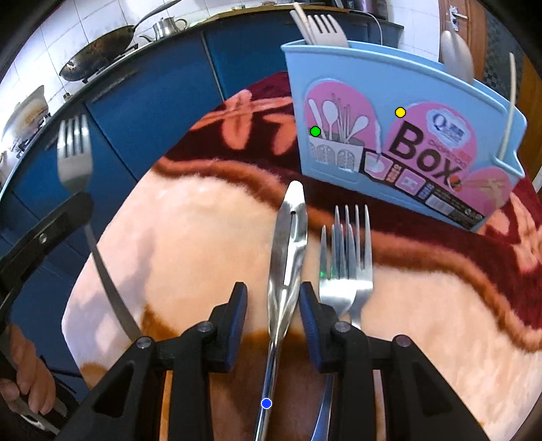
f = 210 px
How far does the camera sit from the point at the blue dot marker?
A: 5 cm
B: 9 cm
B
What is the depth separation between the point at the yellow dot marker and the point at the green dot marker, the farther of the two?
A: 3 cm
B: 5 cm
B
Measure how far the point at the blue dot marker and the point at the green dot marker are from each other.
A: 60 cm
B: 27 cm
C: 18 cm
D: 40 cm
C
